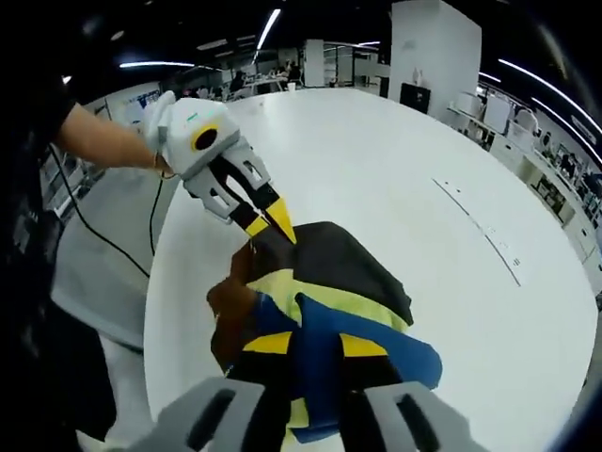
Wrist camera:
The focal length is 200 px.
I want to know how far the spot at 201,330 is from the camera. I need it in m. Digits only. 0.189
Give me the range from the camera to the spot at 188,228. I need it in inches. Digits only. 11.7
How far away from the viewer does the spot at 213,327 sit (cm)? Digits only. 19.2
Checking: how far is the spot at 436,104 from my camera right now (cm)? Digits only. 169.8
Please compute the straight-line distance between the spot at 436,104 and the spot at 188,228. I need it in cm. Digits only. 289.5
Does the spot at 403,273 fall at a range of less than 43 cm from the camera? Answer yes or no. Yes
